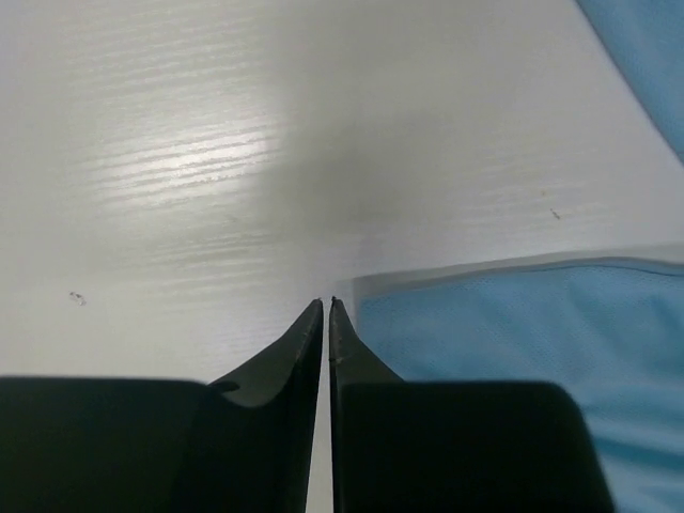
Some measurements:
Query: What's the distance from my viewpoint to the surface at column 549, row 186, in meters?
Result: 0.181m
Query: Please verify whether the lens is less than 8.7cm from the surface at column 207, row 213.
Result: No
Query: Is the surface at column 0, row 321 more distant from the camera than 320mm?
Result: No
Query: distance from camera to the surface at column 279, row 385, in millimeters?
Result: 76mm
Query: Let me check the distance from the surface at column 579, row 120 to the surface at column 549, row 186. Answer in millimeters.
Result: 29mm
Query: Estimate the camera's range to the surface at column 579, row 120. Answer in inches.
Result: 6.8in
